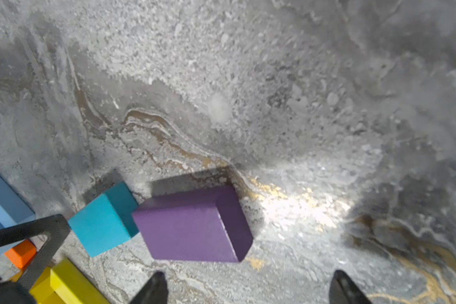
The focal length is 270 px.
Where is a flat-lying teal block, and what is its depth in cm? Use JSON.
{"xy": [103, 225], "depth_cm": 16.1}
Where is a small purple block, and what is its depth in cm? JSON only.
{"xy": [192, 225], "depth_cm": 12.4}
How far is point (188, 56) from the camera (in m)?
0.114
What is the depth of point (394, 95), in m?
0.084
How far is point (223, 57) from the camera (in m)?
0.107
